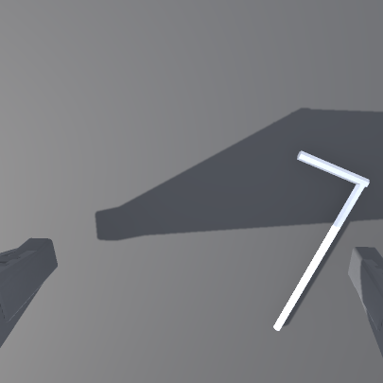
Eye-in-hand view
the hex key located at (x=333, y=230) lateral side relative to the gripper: right
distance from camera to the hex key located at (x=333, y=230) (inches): 4
